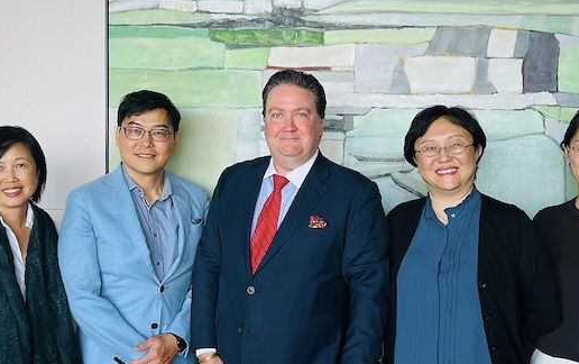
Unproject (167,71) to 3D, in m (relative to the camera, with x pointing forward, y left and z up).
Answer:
(2.88, 0.60, 0.55)

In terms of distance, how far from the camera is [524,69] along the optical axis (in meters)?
2.79

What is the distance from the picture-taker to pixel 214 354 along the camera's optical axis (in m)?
2.19

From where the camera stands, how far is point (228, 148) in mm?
2895

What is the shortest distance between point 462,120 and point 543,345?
2.96 ft

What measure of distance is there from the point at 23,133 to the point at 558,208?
210 cm

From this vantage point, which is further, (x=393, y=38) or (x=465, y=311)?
(x=393, y=38)

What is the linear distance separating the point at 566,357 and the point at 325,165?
113 cm

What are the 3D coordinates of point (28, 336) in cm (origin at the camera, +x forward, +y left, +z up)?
(218, 96, -57)

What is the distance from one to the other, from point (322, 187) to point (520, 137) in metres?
1.22

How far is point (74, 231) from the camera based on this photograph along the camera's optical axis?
2242 mm

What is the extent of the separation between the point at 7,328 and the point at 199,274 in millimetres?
706

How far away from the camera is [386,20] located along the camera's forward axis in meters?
2.83

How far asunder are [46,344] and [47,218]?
49 centimetres

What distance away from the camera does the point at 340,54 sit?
2836mm

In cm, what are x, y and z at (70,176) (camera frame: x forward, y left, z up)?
(294, 109, 3)

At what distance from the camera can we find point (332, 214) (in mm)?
2106

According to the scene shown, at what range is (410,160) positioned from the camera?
2247mm

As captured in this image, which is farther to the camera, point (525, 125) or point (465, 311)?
point (525, 125)

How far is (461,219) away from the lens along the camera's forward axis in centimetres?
211

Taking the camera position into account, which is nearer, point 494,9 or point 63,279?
point 63,279
